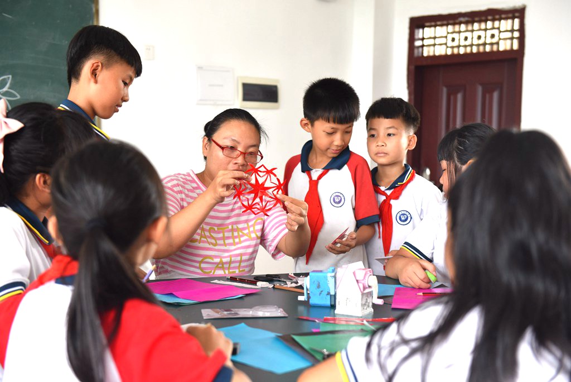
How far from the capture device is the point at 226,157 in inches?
86.6

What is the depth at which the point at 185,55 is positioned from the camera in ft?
13.7

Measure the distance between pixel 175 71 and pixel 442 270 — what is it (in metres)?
2.72

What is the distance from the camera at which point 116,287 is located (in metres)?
0.95

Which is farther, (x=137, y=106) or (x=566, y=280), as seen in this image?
(x=137, y=106)

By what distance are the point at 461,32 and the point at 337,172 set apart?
295 cm

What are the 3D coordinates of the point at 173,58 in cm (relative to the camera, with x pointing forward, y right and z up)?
(411, -80, 94)

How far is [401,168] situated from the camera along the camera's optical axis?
274 cm

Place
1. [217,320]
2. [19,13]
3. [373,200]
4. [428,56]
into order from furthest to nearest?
[428,56], [19,13], [373,200], [217,320]

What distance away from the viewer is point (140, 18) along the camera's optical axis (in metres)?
3.89

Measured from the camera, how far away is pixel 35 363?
1000 millimetres

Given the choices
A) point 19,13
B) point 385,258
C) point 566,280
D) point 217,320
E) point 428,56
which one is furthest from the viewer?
point 428,56

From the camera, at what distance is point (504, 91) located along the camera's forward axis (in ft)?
16.2

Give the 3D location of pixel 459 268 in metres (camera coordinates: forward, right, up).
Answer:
(0.92, 0.28, -0.12)

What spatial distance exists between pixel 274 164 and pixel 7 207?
134 inches

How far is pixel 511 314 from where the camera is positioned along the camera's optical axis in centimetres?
87

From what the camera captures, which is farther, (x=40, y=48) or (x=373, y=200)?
(x=40, y=48)

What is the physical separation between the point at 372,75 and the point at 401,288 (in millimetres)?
3585

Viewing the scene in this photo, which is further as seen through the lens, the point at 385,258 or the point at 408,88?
the point at 408,88

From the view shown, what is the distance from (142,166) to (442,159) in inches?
60.9

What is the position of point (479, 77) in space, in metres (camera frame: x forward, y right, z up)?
(5.06, 1.70, 0.99)

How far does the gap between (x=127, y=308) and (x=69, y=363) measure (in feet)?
0.45

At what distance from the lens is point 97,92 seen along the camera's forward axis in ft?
6.96
